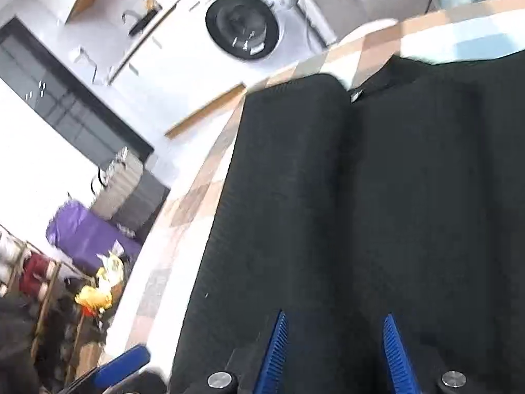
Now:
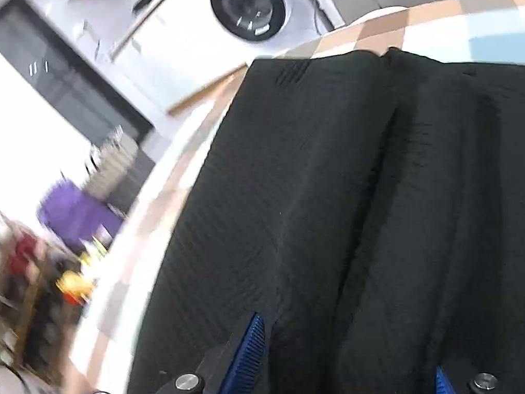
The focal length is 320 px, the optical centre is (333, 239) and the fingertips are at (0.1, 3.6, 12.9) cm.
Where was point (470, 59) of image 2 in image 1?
[455, 59]
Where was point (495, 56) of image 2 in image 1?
[475, 54]
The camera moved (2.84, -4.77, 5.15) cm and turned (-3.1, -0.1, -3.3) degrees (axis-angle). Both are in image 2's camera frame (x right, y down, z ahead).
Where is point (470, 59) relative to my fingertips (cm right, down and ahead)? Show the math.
Match in image 1: (455, 59)
Lens distortion: too large to triangulate
Depth by eye ≈ 22.9 cm
Right of the camera ≈ 12.1 cm
Down from the camera ≈ -15.9 cm
From the fingertips = (right, down, depth) − fingertips = (12.1, -15.9, 22.9) − (0.1, 3.6, 12.9) = (12.0, -19.5, 10.0) cm
Between the fingers? no
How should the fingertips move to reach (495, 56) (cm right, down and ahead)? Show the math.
Match in image 1: (475, 54)
Lens distortion: too large to triangulate
Depth by eye ≈ 21.7 cm
Right of the camera ≈ 14.0 cm
Down from the camera ≈ -15.9 cm
From the fingertips = (right, down, depth) − fingertips = (14.0, -15.9, 21.7) − (0.1, 3.6, 12.9) = (13.9, -19.5, 8.8) cm
Between the fingers? no
